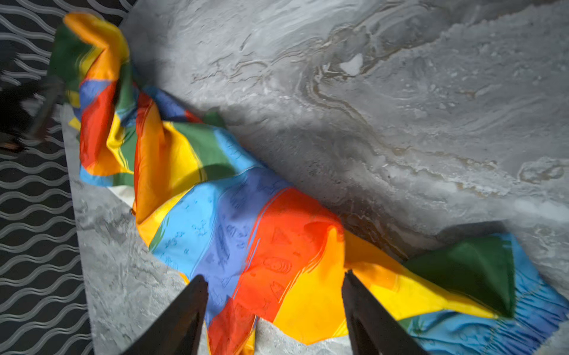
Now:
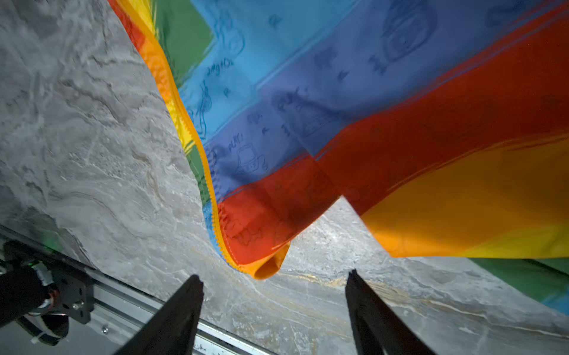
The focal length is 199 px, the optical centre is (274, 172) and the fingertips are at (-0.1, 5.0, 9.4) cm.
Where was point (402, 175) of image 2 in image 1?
[280, 292]
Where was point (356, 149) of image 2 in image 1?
[252, 283]
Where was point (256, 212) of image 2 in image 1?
[220, 334]
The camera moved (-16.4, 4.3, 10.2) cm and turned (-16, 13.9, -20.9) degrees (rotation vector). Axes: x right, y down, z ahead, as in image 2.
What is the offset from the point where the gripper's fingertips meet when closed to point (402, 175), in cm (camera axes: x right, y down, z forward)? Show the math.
Match in image 1: (280, 292)
Lens distortion: small
Corrected for the turn = (280, 292) rotated by (16, -13.9, 20.9) degrees = (203, 216)
Parallax in x = 203 − 402 = -199 px
Pixels from centre = 203 − 274 = -71 px
Depth = (focal length × move right − pixels from centre × move ahead) ÷ parallax = (199 × (-16.4) − (-71) × 10.2) ÷ (-199) = (-3263.6 − (-724.2)) ÷ (-199) = -2539.4 ÷ (-199) = 12.8 cm
Right of the camera = (x − centre x) × depth ÷ focal length = (402 − 274) × 12.8 ÷ 199 = 8.2 cm
Down from the camera = (y − centre y) × depth ÷ focal length = (175 − 172) × 12.8 ÷ 199 = 0.2 cm
Offset = (right, down, depth) − fingertips = (8.2, 0.2, 12.8) − (-0.1, 5.0, 9.4) = (8.3, -4.8, 3.4) cm
Between the fingers? no
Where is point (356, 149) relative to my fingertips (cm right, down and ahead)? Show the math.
Match in image 1: (252, 283)
Lens distortion: small
Corrected for the turn = (252, 283) rotated by (16, -13.9, 20.9) degrees = (178, 202)
Parallax in x = 178 − 356 = -178 px
Pixels from centre = 178 − 274 = -96 px
Depth = (focal length × move right − pixels from centre × move ahead) ÷ parallax = (199 × (-16.4) − (-96) × 10.2) ÷ (-178) = (-3263.6 − (-979.2)) ÷ (-178) = -2284.4 ÷ (-178) = 12.8 cm
Right of the camera = (x − centre x) × depth ÷ focal length = (356 − 274) × 12.8 ÷ 199 = 5.3 cm
Down from the camera = (y − centre y) × depth ÷ focal length = (149 − 172) × 12.8 ÷ 199 = -1.5 cm
Offset = (right, down, depth) − fingertips = (5.3, -1.5, 12.8) − (-0.1, 5.0, 9.4) = (5.4, -6.5, 3.4) cm
Between the fingers? no
